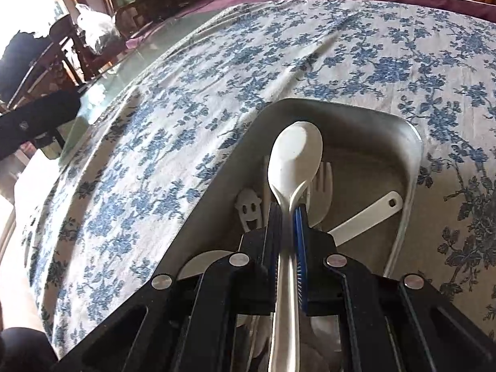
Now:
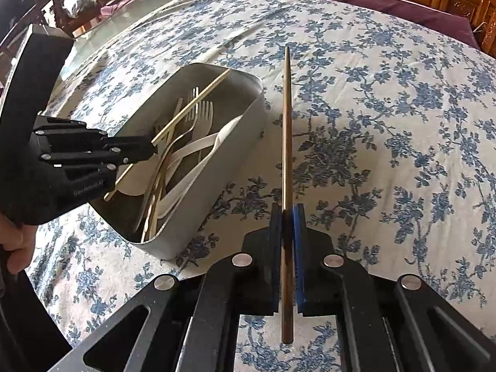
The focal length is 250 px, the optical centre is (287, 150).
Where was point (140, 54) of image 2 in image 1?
[182, 88]
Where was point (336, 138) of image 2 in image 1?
[492, 192]
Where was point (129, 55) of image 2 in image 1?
[167, 91]
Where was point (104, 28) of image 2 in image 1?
[131, 61]
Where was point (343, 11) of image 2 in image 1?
[417, 14]
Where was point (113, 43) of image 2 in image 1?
[144, 77]
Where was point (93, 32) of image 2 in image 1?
[120, 65]
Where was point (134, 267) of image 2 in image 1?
out of view
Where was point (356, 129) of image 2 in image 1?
out of view
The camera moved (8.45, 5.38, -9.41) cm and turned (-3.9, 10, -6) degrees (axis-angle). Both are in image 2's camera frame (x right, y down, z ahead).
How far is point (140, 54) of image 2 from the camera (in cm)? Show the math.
Same point in image 1: (182, 88)
Lens distortion: too large to triangulate
Estimated depth ~ 41.6 cm
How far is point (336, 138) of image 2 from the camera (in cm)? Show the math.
Same point in image 1: (492, 192)
Lens distortion: too large to triangulate
Estimated depth ~ 27.8 cm
